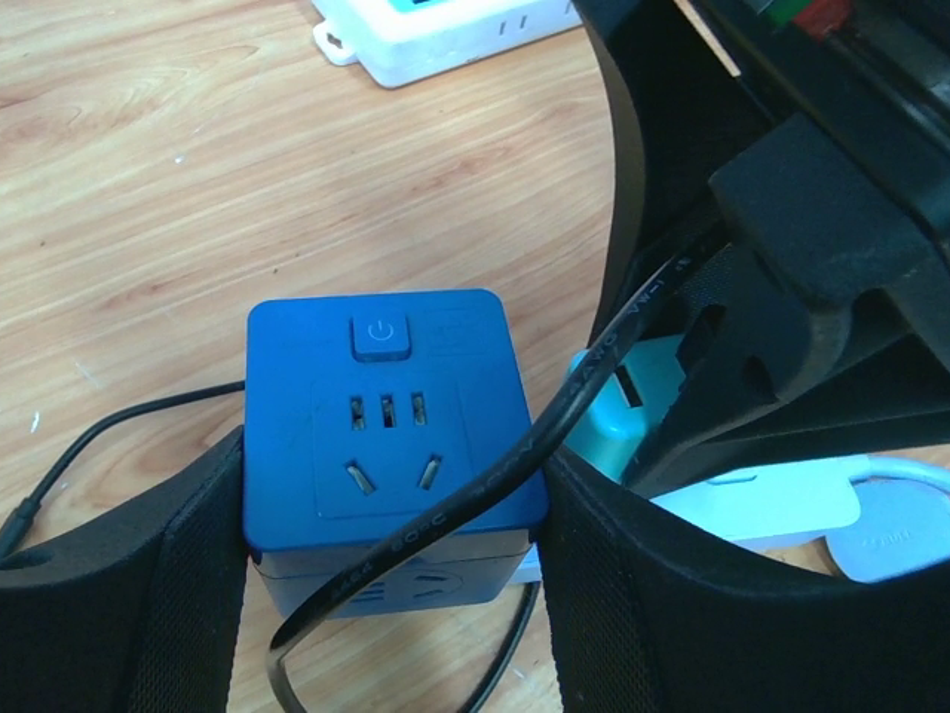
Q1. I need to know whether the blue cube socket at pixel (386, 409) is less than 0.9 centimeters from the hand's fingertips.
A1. No

